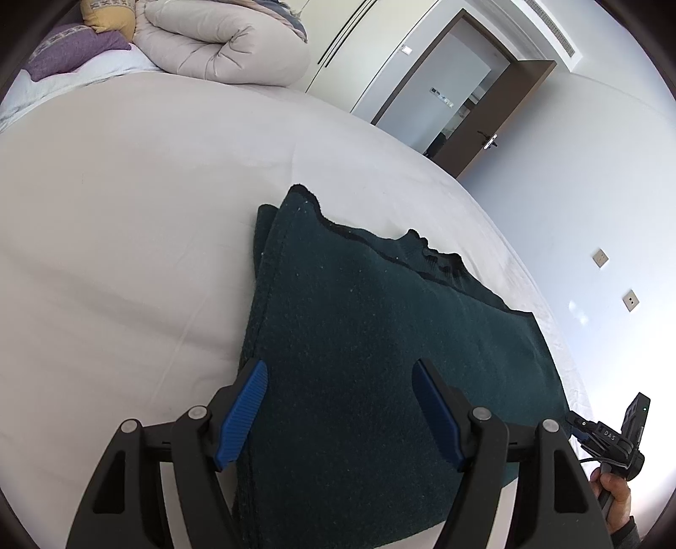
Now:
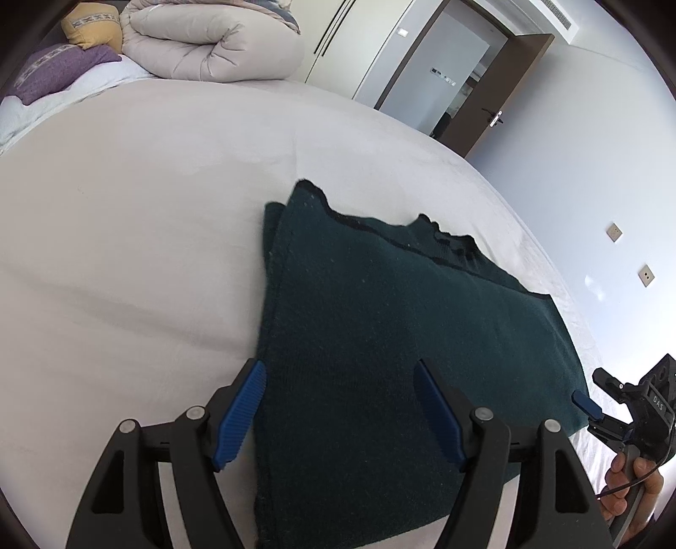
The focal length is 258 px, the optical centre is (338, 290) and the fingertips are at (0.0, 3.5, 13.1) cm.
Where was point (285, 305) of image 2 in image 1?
[276, 307]
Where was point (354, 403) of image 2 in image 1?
[336, 410]
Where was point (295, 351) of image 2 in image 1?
[280, 354]
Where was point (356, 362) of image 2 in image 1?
[339, 369]
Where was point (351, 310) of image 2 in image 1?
[336, 317]
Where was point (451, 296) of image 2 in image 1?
[436, 311]
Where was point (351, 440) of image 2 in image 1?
[332, 447]
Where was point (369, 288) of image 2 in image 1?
[356, 298]
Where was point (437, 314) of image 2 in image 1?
[421, 327]
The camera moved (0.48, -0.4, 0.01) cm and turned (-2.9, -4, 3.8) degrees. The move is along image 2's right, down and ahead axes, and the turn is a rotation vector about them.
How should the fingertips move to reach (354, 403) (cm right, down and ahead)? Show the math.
Same point in image 1: (336, 410)
Lens distortion: small
Without the rotation = (336, 410) rotated by (2.9, 4, -3.8) degrees = (361, 394)
Disparity in y = 394 - 403 = -9 px, too small to triangulate
Estimated depth ≈ 13.8 cm
Right of the camera ≈ 0.9 cm
Down from the camera ≈ 6.5 cm
Offset = (right, down, depth) - fingertips = (0.9, 6.5, 13.8) - (0.0, 3.5, 13.1) = (0.9, 3.0, 0.7) cm
Between the fingers? no
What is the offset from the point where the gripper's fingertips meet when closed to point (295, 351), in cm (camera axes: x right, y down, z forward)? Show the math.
Same point in image 1: (280, 354)
Lens distortion: small
Without the rotation = (280, 354) rotated by (2.9, 4, -3.8) degrees = (303, 343)
Disparity in x = 303 - 295 = 8 px, too small to triangulate
Estimated depth ≈ 14.5 cm
Right of the camera = (x - centre x) * depth / focal length = (295 - 338) * 14.5 / 258 = -2.4 cm
Down from the camera = (y - centre y) * depth / focal length = (351 - 290) * 14.5 / 258 = 3.4 cm
Offset = (right, down, depth) - fingertips = (-2.4, 3.4, 14.5) - (0.0, 3.5, 13.1) = (-2.4, -0.1, 1.4) cm
Between the fingers? maybe
